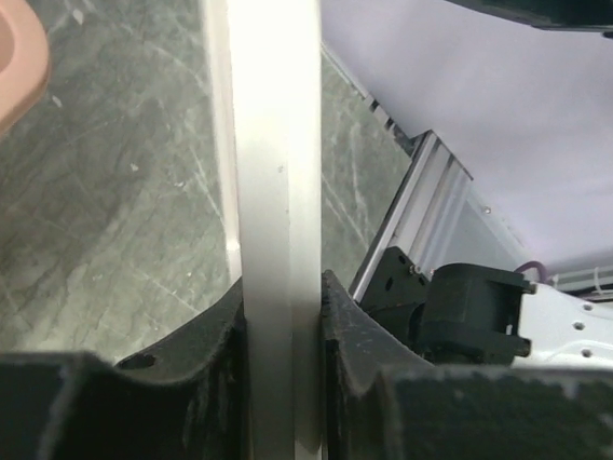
Measured from the camera, pixel [558, 77] is 47 centimetres away.
Between pixel [260, 316] and pixel [529, 43], the one that comes first in depth is pixel [260, 316].
The distance separating pixel [260, 316] and pixel [264, 7] is roughly 6 centimetres.
The distance between the lens and pixel [397, 241] is 50 centimetres.
Ranking pixel [416, 90] and pixel [107, 186] by depth, the farther comes out as pixel [416, 90].
Seen from the camera, pixel [264, 7] lies at a depth of 8 centimetres.
